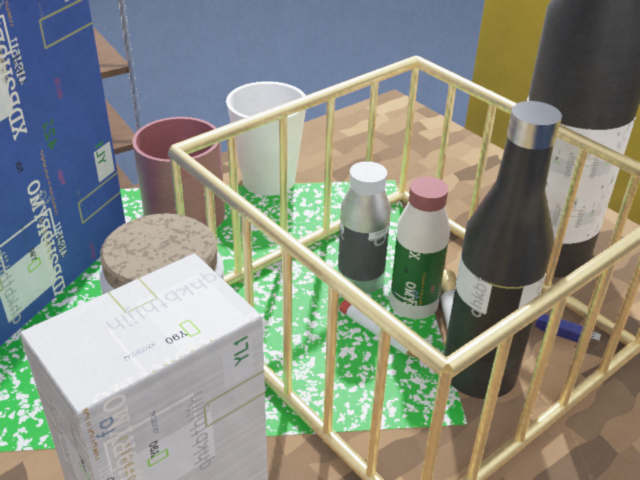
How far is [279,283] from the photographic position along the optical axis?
0.686 metres

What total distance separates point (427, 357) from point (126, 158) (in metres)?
1.868

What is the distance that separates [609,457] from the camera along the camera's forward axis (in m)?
0.547

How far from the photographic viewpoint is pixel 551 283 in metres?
0.678

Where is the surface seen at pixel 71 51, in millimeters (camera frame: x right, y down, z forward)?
(-194, -147, 595)

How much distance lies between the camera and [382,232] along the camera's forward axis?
2.104ft

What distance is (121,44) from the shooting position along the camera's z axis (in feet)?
9.006

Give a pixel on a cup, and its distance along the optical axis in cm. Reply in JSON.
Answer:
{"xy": [265, 138], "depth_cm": 74.1}

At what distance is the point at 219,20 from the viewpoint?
2.936 m

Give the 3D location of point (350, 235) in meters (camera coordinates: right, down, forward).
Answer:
(0.026, -0.004, 0.642)

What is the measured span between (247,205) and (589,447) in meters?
0.303

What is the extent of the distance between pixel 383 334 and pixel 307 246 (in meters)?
0.296

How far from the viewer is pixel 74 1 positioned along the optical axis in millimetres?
583

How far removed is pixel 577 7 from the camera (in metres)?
0.567

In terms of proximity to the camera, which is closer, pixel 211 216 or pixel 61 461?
pixel 61 461

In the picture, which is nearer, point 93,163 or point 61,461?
point 61,461

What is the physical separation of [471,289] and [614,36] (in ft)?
0.706

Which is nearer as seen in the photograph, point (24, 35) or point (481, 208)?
point (481, 208)
